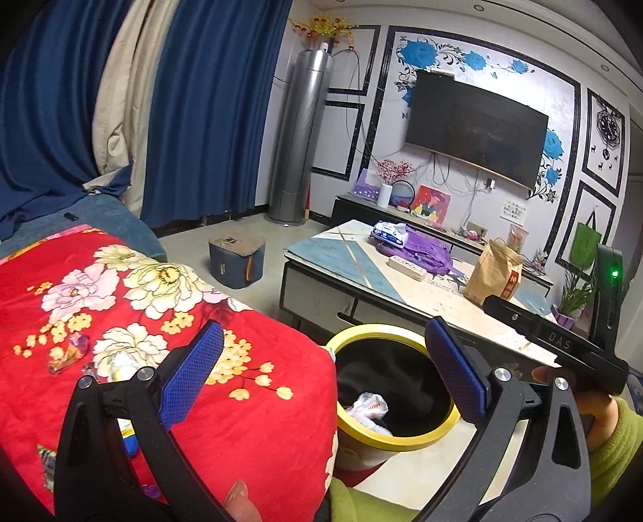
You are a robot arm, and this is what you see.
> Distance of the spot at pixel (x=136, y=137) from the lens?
Judging by eye, the spot at pixel (x=136, y=137) is 107.2 centimeters from the camera.
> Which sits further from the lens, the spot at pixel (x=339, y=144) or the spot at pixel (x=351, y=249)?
Comparing how far the spot at pixel (x=351, y=249) and the spot at pixel (x=339, y=144) are from the camera, the farther is the spot at pixel (x=339, y=144).
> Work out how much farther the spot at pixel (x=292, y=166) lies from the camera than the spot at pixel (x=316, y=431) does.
The front-to-back separation from the spot at pixel (x=316, y=431) back to the spot at pixel (x=292, y=166) is 202.2 centimeters.
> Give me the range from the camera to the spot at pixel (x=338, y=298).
The spot at pixel (x=338, y=298) is at a depth of 86.7 centimeters.
